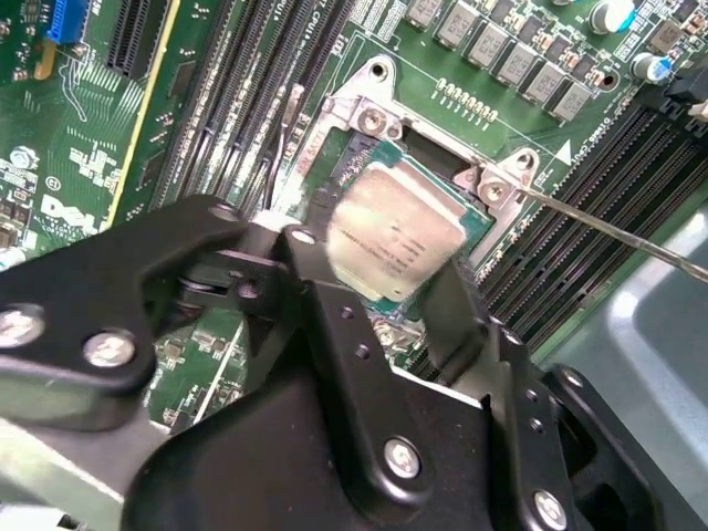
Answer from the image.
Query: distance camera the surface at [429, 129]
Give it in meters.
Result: About 0.136m.
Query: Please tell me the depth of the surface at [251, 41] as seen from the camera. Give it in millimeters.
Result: About 128mm.
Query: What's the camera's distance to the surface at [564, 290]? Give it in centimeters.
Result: About 16.6cm.
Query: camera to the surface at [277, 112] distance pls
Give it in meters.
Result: About 0.138m.
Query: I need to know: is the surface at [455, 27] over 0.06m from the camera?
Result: Yes.
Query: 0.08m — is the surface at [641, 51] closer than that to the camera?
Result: No.
